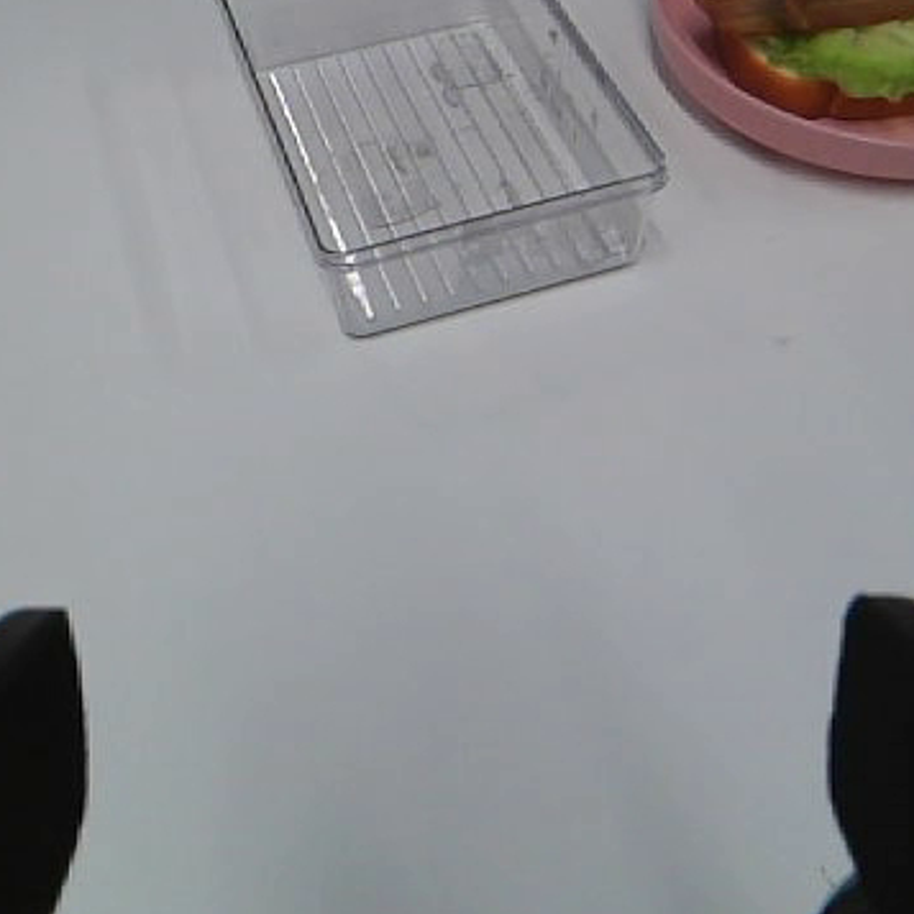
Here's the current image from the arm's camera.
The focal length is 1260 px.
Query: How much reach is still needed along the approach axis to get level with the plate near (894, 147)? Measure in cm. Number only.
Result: 39.0
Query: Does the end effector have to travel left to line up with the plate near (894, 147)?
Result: no
